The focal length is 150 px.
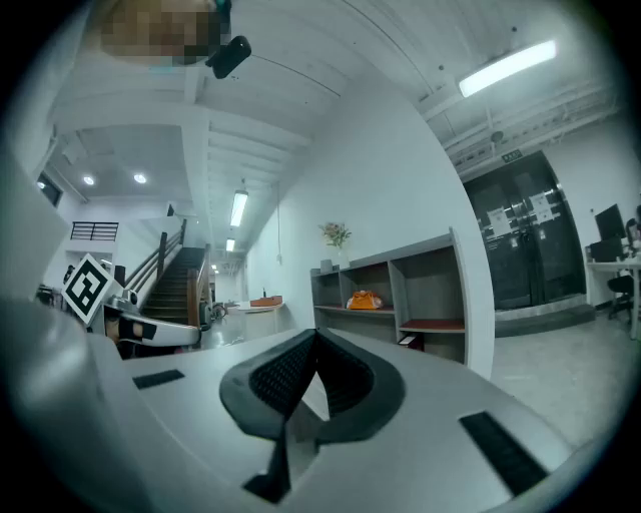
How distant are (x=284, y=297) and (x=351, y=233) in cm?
131.6

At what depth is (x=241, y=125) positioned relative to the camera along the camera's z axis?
1.268m

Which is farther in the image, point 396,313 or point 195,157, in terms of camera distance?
point 195,157

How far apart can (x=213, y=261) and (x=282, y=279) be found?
3485 mm

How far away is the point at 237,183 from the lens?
2.203 meters

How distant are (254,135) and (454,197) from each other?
6.597 feet

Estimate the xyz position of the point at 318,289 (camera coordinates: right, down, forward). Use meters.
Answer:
(-0.001, 0.249, 1.096)

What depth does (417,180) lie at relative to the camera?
0.590m

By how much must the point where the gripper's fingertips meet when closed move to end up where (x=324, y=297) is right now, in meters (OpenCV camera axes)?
(0.044, 0.258, 0.995)

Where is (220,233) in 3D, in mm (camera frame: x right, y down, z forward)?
(-2817, -612, 3882)

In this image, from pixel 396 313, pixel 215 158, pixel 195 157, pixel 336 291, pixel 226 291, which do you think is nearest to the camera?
pixel 396 313

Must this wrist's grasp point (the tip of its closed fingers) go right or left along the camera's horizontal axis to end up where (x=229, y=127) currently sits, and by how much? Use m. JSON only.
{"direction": "left", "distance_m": 0.996}

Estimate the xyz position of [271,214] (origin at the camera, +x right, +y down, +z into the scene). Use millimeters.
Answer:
(-800, -686, 2461)

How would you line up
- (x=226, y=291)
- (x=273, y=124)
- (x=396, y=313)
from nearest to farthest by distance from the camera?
(x=396, y=313), (x=273, y=124), (x=226, y=291)

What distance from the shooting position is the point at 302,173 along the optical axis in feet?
5.109

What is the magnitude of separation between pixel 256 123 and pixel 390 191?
1410 mm

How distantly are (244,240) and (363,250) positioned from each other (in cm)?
435.4

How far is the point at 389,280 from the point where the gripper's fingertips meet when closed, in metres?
0.700

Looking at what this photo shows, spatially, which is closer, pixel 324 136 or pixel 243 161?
pixel 324 136

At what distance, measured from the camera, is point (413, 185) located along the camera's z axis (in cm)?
60.9

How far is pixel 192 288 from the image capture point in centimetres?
210.7

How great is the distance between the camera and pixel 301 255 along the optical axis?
150.9 cm

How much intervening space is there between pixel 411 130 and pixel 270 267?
2.373 meters

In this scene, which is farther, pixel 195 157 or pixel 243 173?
pixel 243 173

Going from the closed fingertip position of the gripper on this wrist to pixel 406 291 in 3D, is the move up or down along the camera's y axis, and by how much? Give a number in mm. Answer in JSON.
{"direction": "down", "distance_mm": 108}

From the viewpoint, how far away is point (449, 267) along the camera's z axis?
0.472 metres

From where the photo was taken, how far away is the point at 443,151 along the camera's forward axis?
1.545ft
